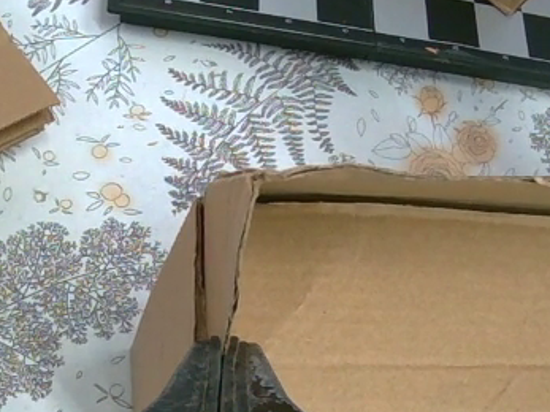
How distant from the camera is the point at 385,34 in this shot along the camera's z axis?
16.83 inches

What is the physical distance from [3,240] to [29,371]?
0.07 meters

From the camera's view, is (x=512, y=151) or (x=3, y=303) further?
(x=512, y=151)

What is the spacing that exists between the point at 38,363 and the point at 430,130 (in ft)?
0.88

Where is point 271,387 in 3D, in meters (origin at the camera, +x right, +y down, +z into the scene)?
(-0.001, 0.029, 0.107)

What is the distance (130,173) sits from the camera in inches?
14.40

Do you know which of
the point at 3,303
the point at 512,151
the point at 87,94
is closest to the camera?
the point at 3,303

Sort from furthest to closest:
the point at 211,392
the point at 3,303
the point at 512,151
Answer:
the point at 512,151 > the point at 3,303 > the point at 211,392

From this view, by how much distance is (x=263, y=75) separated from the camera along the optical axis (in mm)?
415

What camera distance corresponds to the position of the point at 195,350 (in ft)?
0.42

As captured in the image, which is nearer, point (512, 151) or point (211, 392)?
point (211, 392)

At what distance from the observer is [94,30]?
0.40m

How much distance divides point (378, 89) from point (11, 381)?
274 millimetres

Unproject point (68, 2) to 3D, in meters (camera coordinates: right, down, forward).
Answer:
(-0.119, -0.116, 0.398)

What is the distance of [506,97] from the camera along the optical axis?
463 mm

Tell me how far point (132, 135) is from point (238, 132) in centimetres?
6.0

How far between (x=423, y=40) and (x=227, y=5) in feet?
0.40

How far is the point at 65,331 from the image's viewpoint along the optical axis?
323 mm

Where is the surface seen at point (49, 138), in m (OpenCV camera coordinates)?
(-0.120, -0.035, 0.361)

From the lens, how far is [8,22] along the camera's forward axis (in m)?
0.38

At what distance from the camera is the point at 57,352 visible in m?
0.32

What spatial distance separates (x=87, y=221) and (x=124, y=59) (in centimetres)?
10.2
